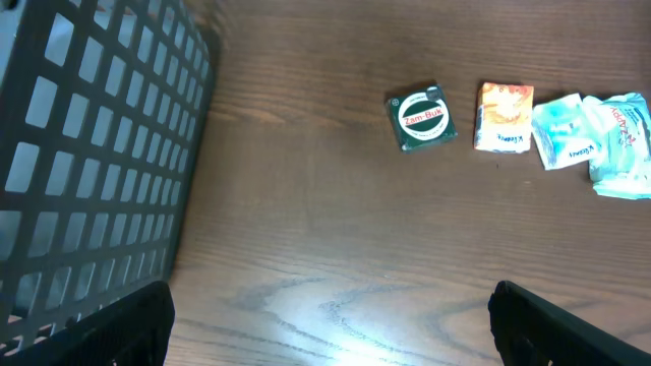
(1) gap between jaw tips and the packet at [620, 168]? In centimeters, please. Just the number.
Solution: 39.6
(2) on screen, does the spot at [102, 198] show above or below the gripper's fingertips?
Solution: above
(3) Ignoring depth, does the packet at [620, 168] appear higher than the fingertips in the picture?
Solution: yes
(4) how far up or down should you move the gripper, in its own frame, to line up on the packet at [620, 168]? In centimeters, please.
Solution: down: 6.3
